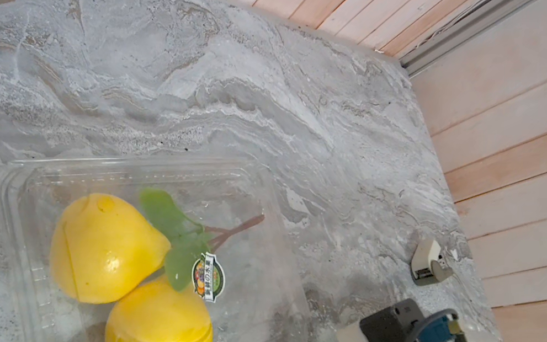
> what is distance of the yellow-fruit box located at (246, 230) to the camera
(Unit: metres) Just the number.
0.325
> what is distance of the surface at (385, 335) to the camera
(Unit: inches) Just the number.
9.2
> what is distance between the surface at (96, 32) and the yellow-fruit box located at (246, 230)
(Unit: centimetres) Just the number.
19.6
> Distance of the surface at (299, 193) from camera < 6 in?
Nope
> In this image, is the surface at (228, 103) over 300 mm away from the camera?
Yep
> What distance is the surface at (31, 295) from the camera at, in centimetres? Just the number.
18.3
